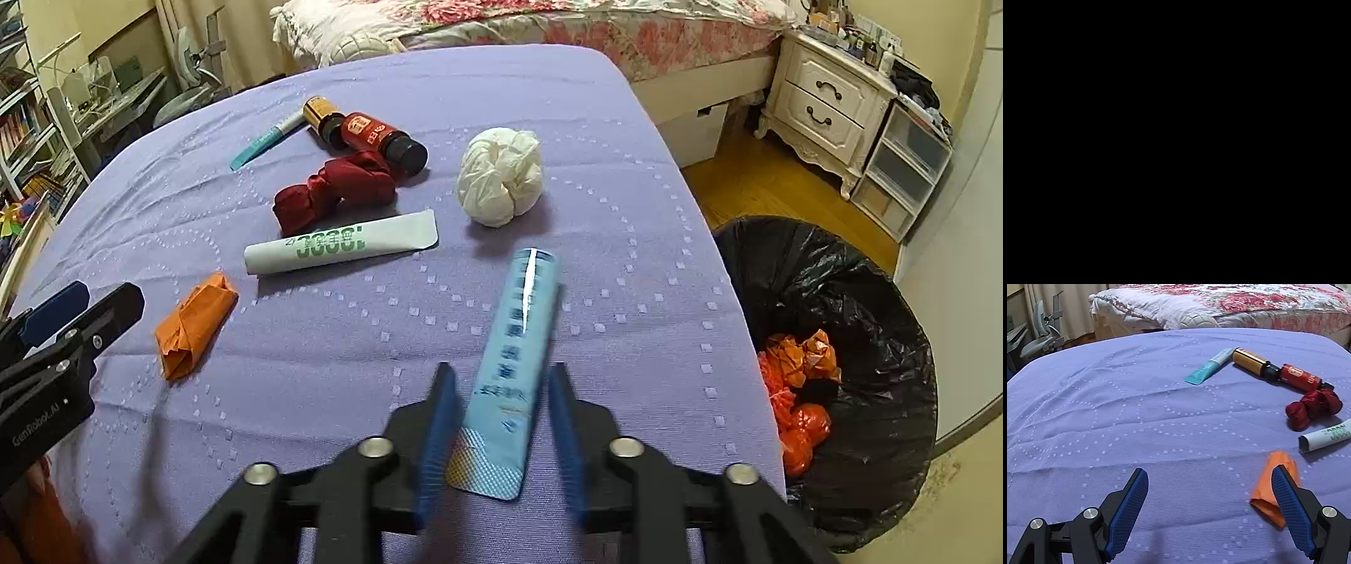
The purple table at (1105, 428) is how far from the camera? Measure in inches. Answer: 8.2 inches
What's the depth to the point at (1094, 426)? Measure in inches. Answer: 8.4 inches
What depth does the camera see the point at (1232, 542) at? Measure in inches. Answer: 4.6 inches
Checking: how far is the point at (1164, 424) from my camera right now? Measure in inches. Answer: 8.0 inches
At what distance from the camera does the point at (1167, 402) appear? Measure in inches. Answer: 8.9 inches
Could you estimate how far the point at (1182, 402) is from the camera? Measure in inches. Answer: 8.8 inches
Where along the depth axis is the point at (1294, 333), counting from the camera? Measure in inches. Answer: 14.1 inches
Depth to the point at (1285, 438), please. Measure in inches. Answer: 6.7 inches
